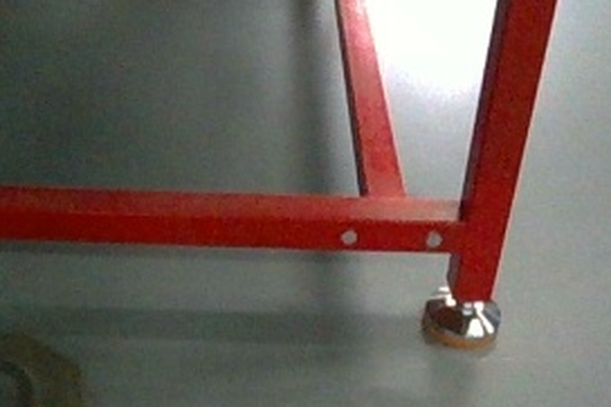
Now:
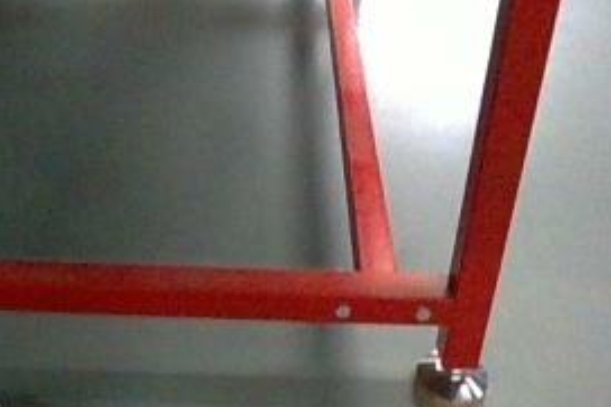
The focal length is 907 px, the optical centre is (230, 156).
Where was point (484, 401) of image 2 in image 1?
[495, 338]
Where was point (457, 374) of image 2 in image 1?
[468, 308]
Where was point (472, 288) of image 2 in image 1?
[485, 214]
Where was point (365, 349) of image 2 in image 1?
[371, 285]
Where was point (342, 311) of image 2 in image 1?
[348, 237]
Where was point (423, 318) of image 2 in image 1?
[433, 244]
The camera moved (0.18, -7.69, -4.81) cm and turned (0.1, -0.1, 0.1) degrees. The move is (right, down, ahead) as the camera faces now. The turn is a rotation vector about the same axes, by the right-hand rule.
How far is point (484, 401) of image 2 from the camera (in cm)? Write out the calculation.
Same point in image 1: (495, 338)
Lens distortion: small
With the camera's turn undone = (495, 338) rotated by (-0.1, 0.1, -0.1) degrees = (497, 339)
Parallax in y = 339 − 401 = -62 px
Pixels from centre = 339 − 156 = 183 px
Depth = (focal length × move down − pixels from centre × move ahead) ÷ parallax = (907 × (-7.69) − 183 × (-4.81)) ÷ (-62) = (-6974.83 − (-880.23)) ÷ (-62) = -6094.6 ÷ (-62) = 98.3 cm
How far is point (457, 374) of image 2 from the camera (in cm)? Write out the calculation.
Same point in image 1: (468, 308)
Lens distortion: small
With the camera's turn undone = (468, 308) rotated by (-0.1, 0.1, -0.1) degrees = (470, 309)
Parallax in y = 309 − 374 = -65 px
Pixels from centre = 309 − 156 = 153 px
Depth = (focal length × move down − pixels from centre × move ahead) ÷ parallax = (907 × (-7.69) − 153 × (-4.81)) ÷ (-65) = (-6974.83 − (-735.93)) ÷ (-65) = -6238.9 ÷ (-65) = 96.0 cm
